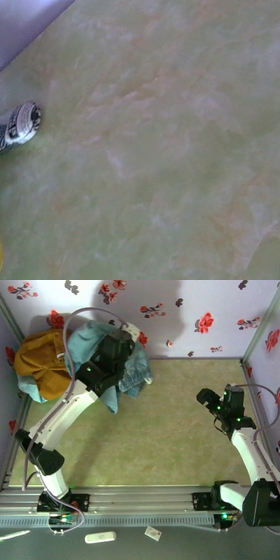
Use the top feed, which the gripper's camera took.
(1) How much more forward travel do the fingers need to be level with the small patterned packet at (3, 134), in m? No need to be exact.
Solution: approx. 0.30 m
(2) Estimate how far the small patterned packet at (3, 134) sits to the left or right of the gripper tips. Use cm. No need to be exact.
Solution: left 19 cm
